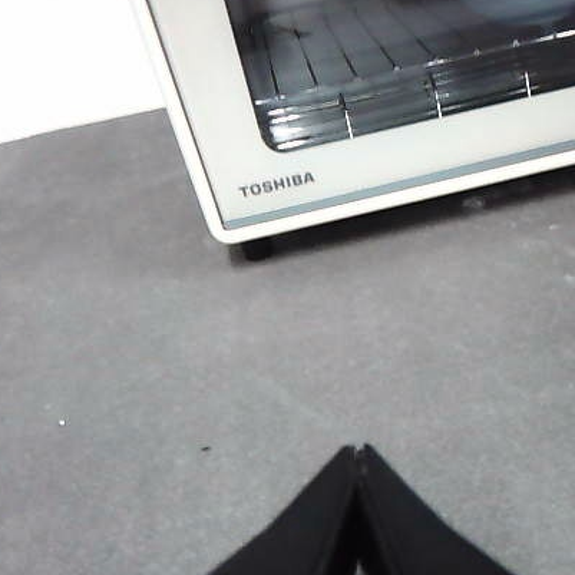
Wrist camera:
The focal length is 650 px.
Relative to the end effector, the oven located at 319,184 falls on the left.
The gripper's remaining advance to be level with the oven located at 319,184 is 27.2 centimetres.
